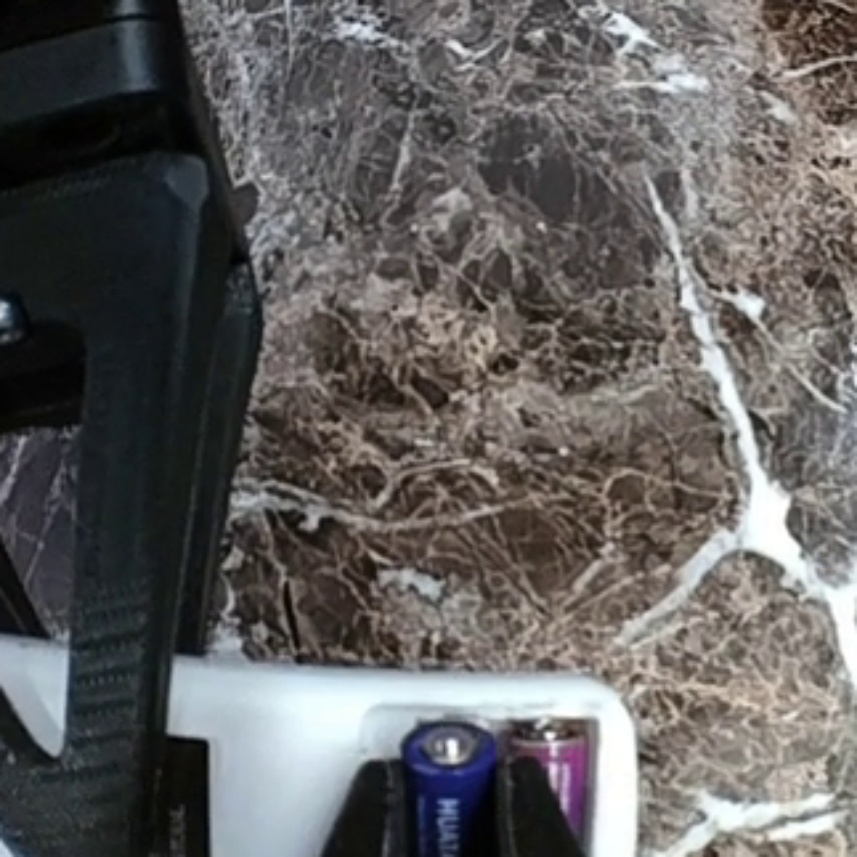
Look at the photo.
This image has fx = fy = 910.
Question: How far vertically does the battery @ x=449, y=757 sit from the gripper's forward line, in the gripper's own frame? Round it.
Answer: up: 1 centimetre

